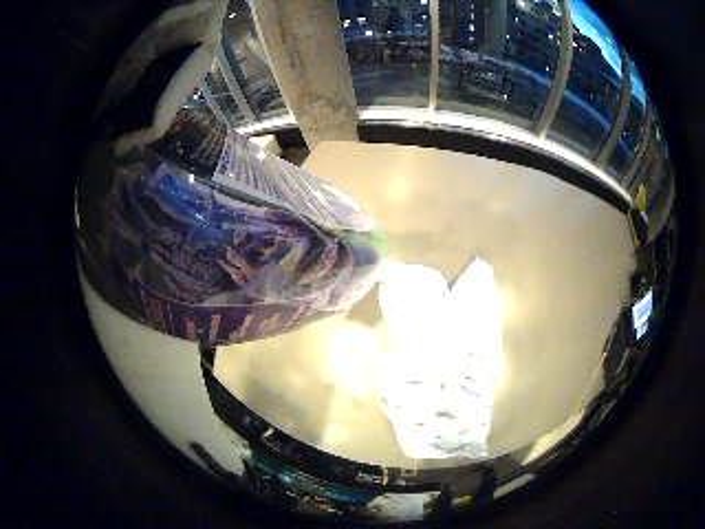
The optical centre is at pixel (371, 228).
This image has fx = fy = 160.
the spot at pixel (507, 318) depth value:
26.1 cm
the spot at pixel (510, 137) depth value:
114.7 cm
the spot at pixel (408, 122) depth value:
135.3 cm
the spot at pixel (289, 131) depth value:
165.5 cm
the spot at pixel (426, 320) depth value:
27.0 cm
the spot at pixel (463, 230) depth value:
37.9 cm
